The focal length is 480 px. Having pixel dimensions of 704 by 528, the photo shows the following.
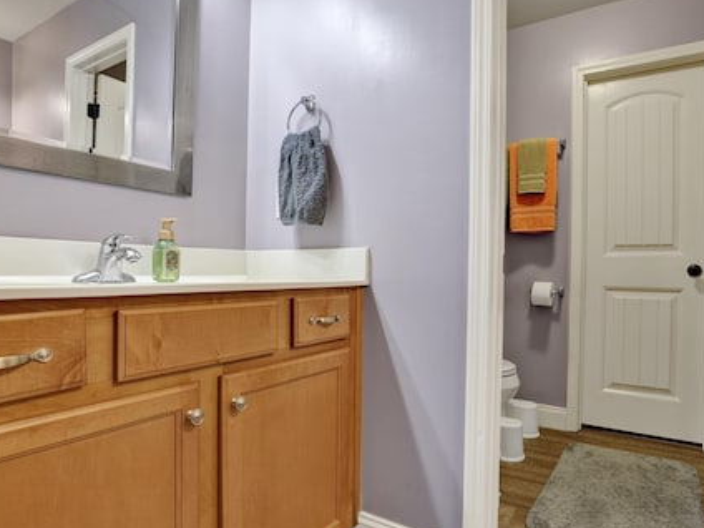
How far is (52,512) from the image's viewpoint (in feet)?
2.60

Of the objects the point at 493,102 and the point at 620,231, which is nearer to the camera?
the point at 493,102

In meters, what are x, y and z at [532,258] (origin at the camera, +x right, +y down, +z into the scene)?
(1.05, -0.03, 2.73)

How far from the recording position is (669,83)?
2.42 metres

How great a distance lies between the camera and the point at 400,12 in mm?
1472

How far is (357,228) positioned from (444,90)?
48cm

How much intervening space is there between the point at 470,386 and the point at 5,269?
4.06ft

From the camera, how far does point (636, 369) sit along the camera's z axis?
8.16 feet

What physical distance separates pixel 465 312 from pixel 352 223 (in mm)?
474

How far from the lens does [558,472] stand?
2017 millimetres

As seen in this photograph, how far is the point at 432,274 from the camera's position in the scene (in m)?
1.39

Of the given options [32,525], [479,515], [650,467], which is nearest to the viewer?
[32,525]

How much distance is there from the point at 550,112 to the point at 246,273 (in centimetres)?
197

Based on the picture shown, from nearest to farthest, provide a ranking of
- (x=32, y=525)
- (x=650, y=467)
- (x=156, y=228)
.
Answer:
(x=32, y=525)
(x=156, y=228)
(x=650, y=467)

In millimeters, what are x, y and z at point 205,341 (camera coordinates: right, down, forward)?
(-307, 165, 1024)

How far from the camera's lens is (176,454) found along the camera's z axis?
3.16 feet

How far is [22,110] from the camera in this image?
1321 millimetres

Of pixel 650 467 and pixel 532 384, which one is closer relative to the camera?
pixel 650 467

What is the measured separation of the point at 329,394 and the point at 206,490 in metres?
0.43

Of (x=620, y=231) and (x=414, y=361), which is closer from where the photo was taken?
(x=414, y=361)

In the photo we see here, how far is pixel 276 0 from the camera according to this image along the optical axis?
5.86 ft

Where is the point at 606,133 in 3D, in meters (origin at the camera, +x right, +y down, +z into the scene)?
(1.41, -0.71, 2.59)

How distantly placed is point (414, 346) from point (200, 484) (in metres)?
0.69
